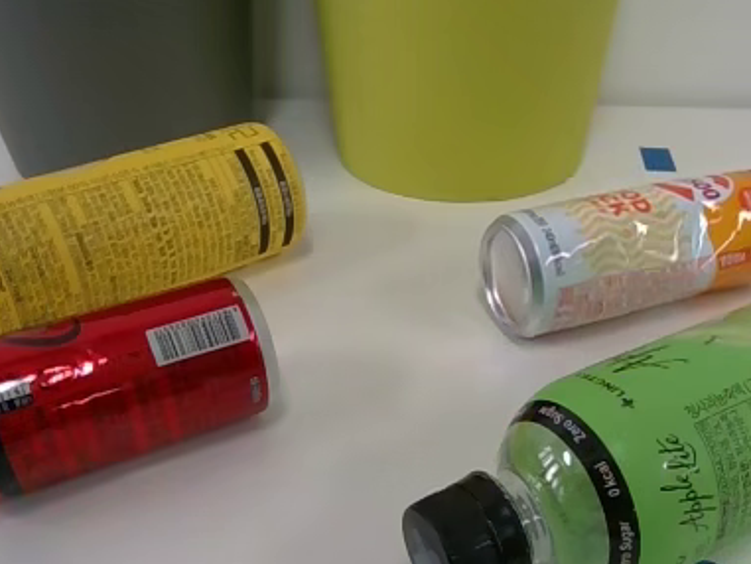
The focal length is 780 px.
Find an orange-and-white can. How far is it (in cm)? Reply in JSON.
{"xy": [637, 249], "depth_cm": 31.4}
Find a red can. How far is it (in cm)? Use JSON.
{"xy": [101, 387], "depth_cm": 24.4}
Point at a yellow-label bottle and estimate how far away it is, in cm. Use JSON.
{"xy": [115, 231], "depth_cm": 32.2}
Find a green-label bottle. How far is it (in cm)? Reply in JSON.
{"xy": [692, 446], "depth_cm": 19.9}
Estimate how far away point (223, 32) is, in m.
0.433
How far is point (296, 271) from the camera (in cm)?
38.3
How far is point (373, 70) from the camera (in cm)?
40.8
